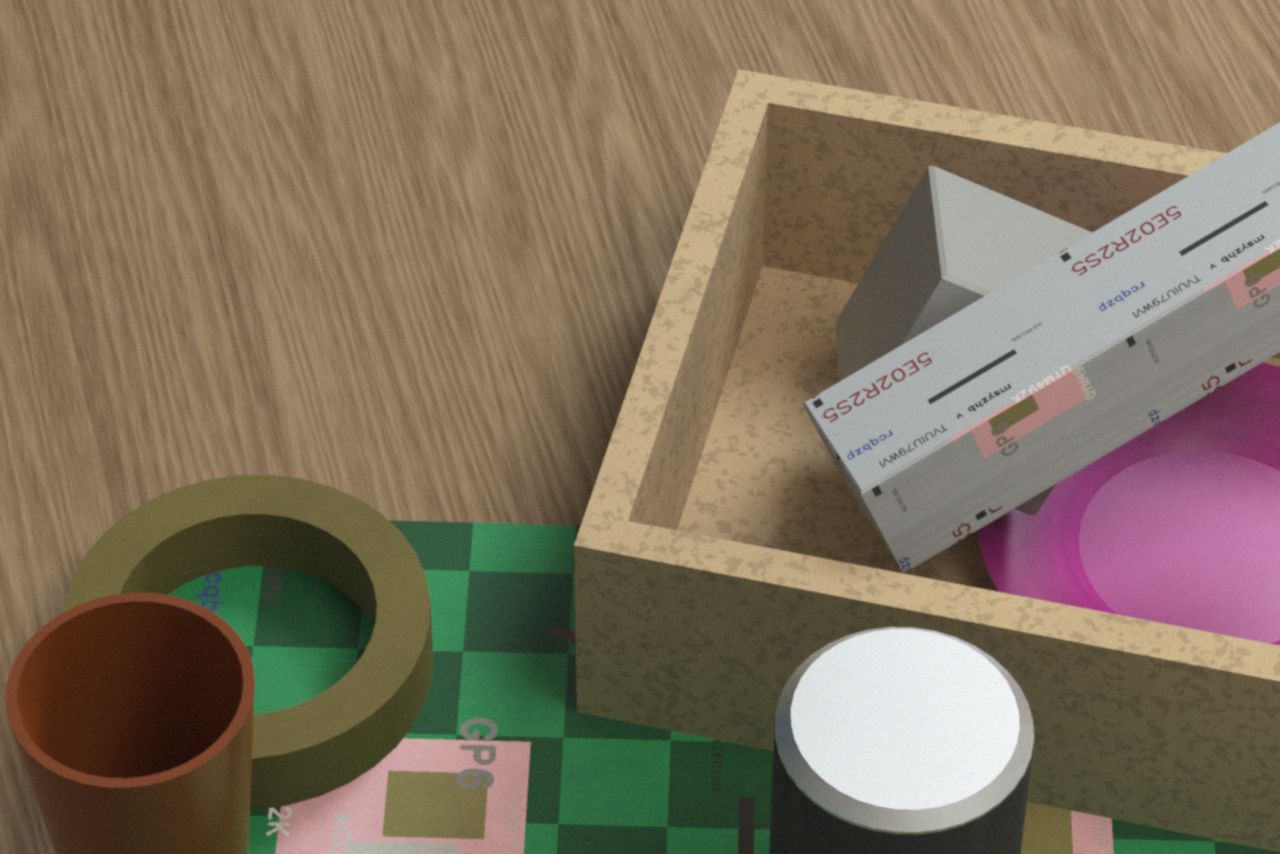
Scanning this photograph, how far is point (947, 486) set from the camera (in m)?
1.135

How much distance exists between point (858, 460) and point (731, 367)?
5.95 inches

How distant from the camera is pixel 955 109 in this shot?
4.111 feet

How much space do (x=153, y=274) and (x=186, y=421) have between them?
0.066 meters

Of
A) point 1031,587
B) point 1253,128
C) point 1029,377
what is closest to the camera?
point 1029,377

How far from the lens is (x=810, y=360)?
1.281m

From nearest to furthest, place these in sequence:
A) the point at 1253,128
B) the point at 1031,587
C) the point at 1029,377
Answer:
the point at 1029,377
the point at 1031,587
the point at 1253,128

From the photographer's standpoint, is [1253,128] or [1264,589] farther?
[1253,128]

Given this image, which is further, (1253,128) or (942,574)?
(1253,128)

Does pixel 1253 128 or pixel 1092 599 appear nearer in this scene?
pixel 1092 599

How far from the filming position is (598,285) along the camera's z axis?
1311 mm

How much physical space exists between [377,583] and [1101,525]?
0.220 m

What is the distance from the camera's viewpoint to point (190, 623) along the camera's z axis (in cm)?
108.5

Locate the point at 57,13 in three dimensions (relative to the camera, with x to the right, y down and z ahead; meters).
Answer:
(-0.200, -0.142, 1.397)

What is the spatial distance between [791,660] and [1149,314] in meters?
0.140

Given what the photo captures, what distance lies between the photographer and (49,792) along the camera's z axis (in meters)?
1.059

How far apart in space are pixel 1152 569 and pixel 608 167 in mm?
245

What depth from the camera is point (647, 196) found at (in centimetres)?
133.8

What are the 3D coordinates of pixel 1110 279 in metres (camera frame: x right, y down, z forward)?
(0.132, -0.041, 1.142)

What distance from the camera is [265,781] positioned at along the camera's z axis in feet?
3.798

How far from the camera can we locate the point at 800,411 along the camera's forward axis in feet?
4.154

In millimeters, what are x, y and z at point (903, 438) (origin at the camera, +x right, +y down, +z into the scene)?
(73, 3, 1133)

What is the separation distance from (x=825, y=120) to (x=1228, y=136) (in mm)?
173
